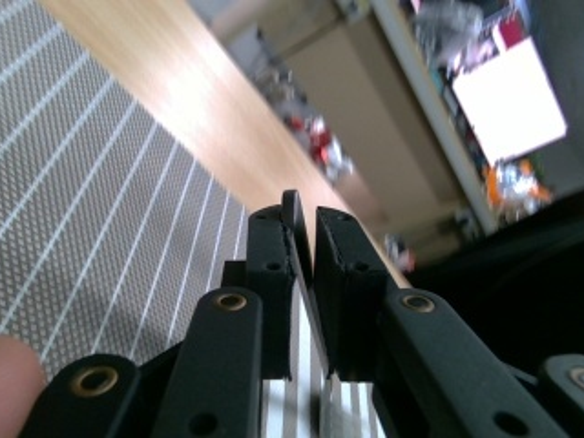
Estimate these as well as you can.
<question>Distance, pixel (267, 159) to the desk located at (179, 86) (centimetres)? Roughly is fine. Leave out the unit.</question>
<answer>8</answer>
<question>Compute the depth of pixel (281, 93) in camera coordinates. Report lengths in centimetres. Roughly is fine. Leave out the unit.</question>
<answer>212</answer>
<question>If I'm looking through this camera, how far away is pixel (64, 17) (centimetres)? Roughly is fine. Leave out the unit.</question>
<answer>15</answer>
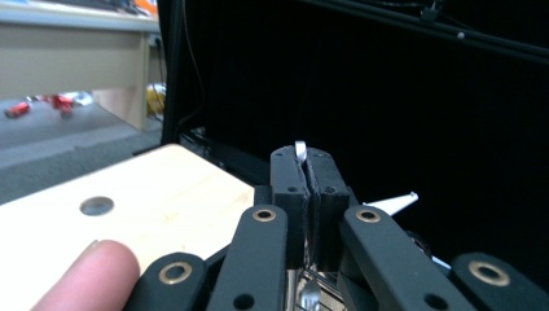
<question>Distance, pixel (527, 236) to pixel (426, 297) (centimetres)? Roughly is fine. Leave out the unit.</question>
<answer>122</answer>
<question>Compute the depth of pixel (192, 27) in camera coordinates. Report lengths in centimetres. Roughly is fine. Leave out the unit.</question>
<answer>137</answer>
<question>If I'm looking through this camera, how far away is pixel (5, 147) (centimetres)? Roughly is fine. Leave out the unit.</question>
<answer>151</answer>
